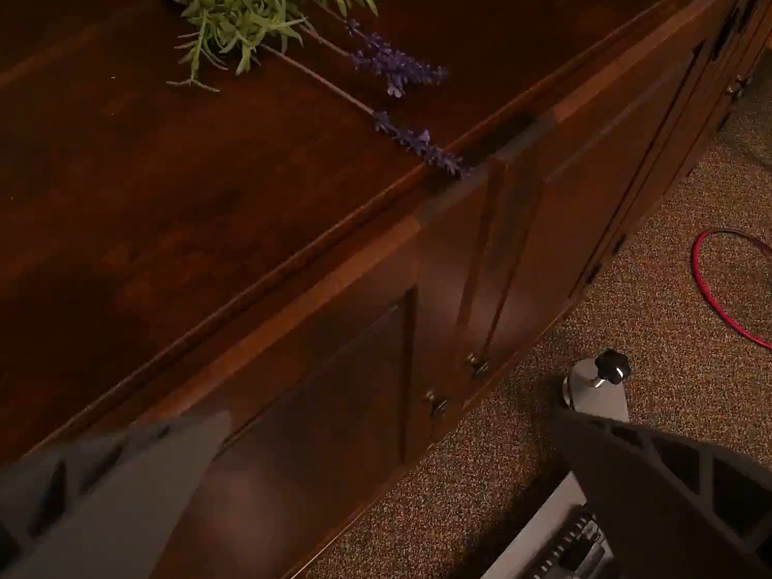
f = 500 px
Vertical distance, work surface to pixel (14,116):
0 mm
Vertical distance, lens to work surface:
192 mm
